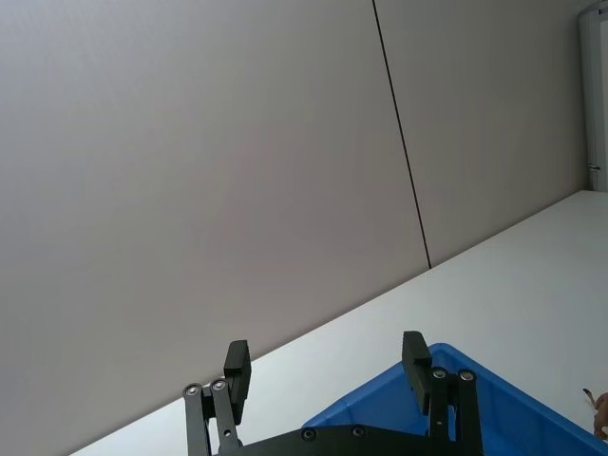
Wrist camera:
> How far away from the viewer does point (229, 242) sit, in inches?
20.9
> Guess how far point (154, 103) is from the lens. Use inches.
18.5
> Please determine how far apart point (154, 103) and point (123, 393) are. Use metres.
0.389
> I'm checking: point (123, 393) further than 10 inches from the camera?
Yes
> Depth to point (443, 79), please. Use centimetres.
62.4
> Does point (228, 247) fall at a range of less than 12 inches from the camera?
No
